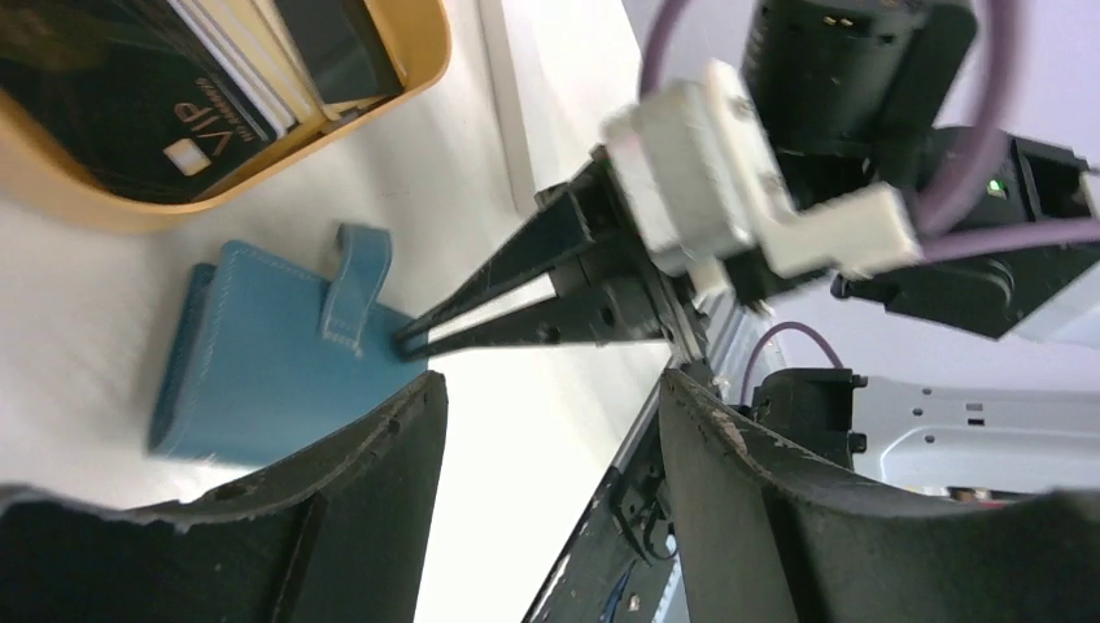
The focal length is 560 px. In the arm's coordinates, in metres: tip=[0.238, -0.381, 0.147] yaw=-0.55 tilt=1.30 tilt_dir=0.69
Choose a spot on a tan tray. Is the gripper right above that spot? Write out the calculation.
Tan tray: pixel (47, 182)
Going straight down, the gripper lands at: (327, 411)
Gap right in the image ≈ -0.098 m
Gap up in the image ≈ 0.053 m
Image right, in the arm's axes = (cos(yaw), sin(yaw)) = (cos(-0.55), sin(-0.55)) = (0.853, -0.523)
Image up, in the arm's axes = (-sin(yaw), cos(yaw)) = (0.523, 0.853)
Move = gap right × image right + gap up × image up = -0.098 × (0.853, -0.523) + 0.053 × (0.523, 0.853) = (-0.056, 0.096) m
Goal = tip + move = (0.238, -0.381) + (-0.056, 0.096) = (0.182, -0.285) m
Length of the move = √((-0.056)² + 0.096²) = 0.111 m
Lined up (within 0.02 m)? 0.111 ≥ 0.02, so no
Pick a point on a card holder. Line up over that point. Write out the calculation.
Card holder: pixel (284, 362)
Going straight down, the gripper lands at: (327, 411)
Gap right in the image ≈ -0.022 m
Gap up in the image ≈ 0.016 m
Image right, in the arm's axes = (cos(yaw), sin(yaw)) = (cos(-0.55), sin(-0.55)) = (0.853, -0.523)
Image up, in the arm's axes = (-sin(yaw), cos(yaw)) = (0.523, 0.853)
Move = gap right × image right + gap up × image up = -0.022 × (0.853, -0.523) + 0.016 × (0.523, 0.853) = (-0.010, 0.025) m
Goal = tip + move = (0.238, -0.381) + (-0.010, 0.025) = (0.228, -0.356) m
Length of the move = √((-0.010)² + 0.025²) = 0.027 m
Lined up before the move (within 0.02 m)? 0.027 ≥ 0.02, so no
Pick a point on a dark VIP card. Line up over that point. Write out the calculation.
Dark VIP card: pixel (112, 74)
Going straight down, the gripper lands at: (327, 411)
Gap right in the image ≈ -0.089 m
Gap up in the image ≈ 0.101 m
Image right, in the arm's axes = (cos(yaw), sin(yaw)) = (cos(-0.55), sin(-0.55)) = (0.853, -0.523)
Image up, in the arm's axes = (-sin(yaw), cos(yaw)) = (0.523, 0.853)
Move = gap right × image right + gap up × image up = -0.089 × (0.853, -0.523) + 0.101 × (0.523, 0.853) = (-0.023, 0.133) m
Goal = tip + move = (0.238, -0.381) + (-0.023, 0.133) = (0.215, -0.248) m
Length of the move = √((-0.023)² + 0.133²) = 0.135 m
Lined up before the move (within 0.02 m)? 0.135 ≥ 0.02, so no
